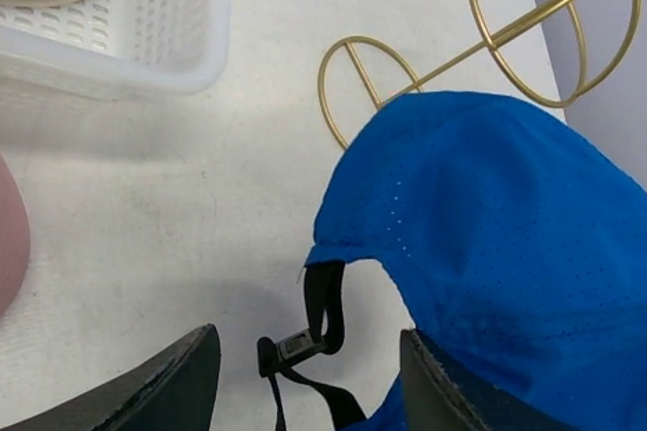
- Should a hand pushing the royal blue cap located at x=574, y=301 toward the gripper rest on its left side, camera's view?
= no
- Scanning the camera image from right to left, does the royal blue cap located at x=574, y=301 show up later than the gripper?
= no
